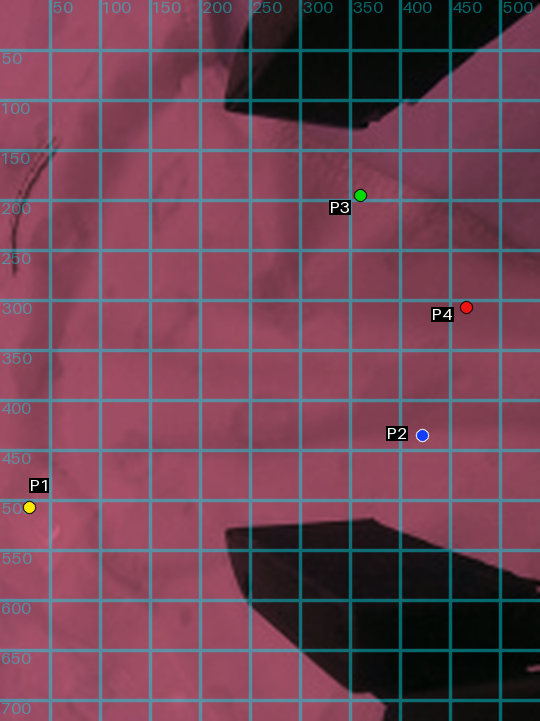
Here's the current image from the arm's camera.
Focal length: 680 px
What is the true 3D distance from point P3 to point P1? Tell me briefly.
Looks like 12.1cm.
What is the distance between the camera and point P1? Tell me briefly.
Roughly 18.3cm.
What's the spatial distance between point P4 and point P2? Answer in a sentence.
My estimate is 2.6cm.
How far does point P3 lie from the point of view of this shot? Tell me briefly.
Around 13.8cm.
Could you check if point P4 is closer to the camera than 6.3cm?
No.
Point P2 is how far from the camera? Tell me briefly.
Close to 13.2cm.
